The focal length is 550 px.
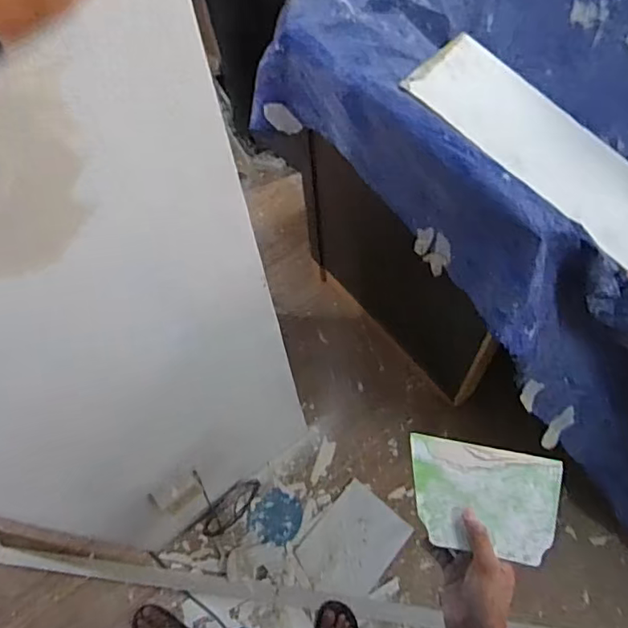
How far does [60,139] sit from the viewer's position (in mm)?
475

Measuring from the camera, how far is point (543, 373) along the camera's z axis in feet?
3.704

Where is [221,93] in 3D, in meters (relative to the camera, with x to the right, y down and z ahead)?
(-0.340, -0.808, 2.023)

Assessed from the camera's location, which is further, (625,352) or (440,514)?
(625,352)

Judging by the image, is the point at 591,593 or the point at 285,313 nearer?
the point at 591,593

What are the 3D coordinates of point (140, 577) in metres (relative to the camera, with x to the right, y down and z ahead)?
(-0.488, 0.738, 1.548)

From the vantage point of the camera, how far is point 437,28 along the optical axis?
1.105 meters

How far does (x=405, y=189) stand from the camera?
1.060 metres

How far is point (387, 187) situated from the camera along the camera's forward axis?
43.93 inches

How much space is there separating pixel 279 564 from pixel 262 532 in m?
0.098

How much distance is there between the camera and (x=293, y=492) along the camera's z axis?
5.286ft

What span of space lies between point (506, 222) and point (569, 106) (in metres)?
0.406

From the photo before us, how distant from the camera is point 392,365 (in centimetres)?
176.8

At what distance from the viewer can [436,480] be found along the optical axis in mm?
624

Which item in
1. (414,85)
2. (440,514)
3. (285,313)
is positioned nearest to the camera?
(440,514)

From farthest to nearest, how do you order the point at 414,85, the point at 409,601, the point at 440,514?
the point at 409,601 → the point at 414,85 → the point at 440,514

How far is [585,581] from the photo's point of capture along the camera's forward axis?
4.830 ft

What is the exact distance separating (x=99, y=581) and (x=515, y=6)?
5.728 ft

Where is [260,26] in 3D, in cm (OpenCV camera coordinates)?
(-15.2, -81.8, 156.8)

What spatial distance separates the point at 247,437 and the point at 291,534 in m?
0.302

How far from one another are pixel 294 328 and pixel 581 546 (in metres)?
1.060

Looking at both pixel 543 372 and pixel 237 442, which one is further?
pixel 237 442

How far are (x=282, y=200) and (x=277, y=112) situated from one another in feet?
2.765
